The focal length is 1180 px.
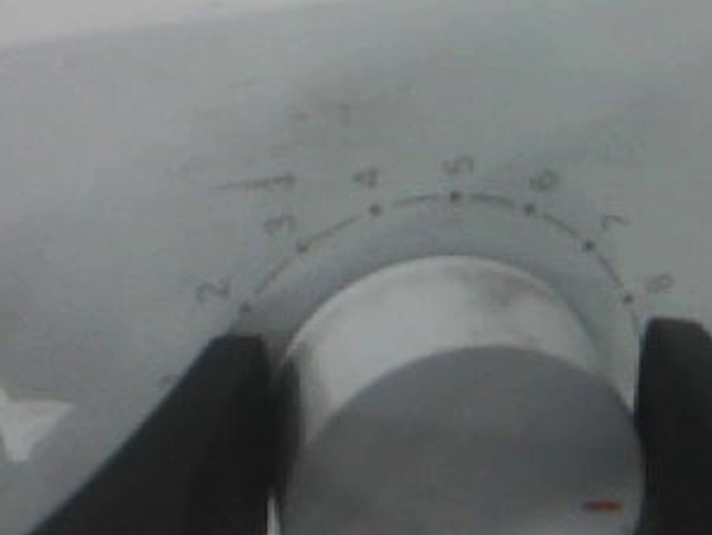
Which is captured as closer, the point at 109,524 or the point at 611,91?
the point at 109,524

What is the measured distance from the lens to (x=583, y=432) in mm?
113

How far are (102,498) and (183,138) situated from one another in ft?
0.13

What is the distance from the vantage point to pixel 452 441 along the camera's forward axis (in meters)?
0.11

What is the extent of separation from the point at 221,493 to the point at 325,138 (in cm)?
3.7

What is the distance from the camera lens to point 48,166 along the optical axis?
114 millimetres

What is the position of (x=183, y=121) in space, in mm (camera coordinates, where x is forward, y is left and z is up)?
(114, 17, 14)

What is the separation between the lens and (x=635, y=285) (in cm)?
12.8

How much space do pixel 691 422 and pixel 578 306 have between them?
2.8 cm

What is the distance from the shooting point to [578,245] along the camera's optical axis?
12.5cm

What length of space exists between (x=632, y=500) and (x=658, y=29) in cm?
4.6

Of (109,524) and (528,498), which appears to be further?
(528,498)

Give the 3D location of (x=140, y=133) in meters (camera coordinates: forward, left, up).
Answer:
(0.114, 0.021, 0.013)

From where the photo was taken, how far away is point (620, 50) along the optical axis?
4.63 inches

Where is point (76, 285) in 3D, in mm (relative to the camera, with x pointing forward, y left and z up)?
(119, 27, -2)

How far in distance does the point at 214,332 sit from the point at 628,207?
4.5 centimetres

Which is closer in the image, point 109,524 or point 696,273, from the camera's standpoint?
point 109,524

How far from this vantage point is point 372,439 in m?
0.11

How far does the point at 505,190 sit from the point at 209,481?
46mm

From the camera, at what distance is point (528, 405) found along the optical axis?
0.366 ft

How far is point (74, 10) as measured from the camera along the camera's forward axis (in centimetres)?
11.8
